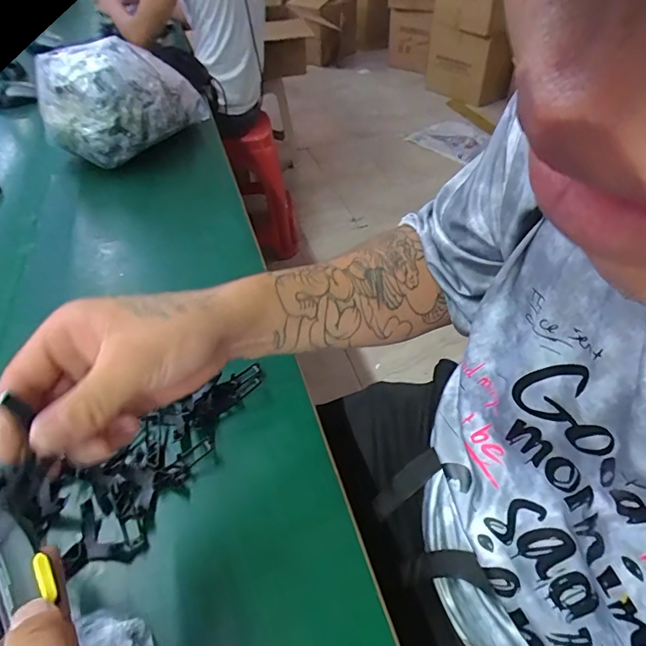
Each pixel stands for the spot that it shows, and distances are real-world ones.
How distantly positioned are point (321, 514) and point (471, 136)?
234.6cm

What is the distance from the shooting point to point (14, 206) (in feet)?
2.19

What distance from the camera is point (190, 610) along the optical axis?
305mm

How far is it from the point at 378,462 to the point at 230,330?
0.31m

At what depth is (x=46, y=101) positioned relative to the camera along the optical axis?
2.232ft

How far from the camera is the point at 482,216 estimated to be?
12.38 inches

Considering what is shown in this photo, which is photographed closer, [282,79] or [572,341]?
[572,341]

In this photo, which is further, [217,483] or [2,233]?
[2,233]

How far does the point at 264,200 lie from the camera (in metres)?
1.83

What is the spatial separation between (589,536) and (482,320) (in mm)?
139

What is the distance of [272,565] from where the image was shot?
1.083ft

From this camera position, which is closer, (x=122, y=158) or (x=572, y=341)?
(x=572, y=341)

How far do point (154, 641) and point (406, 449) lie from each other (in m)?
0.31

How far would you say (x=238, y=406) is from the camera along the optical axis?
42.5 cm

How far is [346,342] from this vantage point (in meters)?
0.36

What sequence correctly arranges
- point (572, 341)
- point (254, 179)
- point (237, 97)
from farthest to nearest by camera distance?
point (254, 179), point (237, 97), point (572, 341)

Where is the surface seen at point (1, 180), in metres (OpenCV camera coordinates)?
(-0.524, -0.233, 0.723)

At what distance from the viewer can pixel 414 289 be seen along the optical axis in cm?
37.6

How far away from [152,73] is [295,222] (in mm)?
1172

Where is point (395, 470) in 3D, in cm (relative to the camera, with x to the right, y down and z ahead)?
(8.1, 16.5, 49.7)

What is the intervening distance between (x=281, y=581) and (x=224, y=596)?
41 mm

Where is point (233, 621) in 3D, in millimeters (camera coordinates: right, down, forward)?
(-61, 204, 302)

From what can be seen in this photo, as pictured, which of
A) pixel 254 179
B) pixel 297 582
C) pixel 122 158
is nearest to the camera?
pixel 297 582
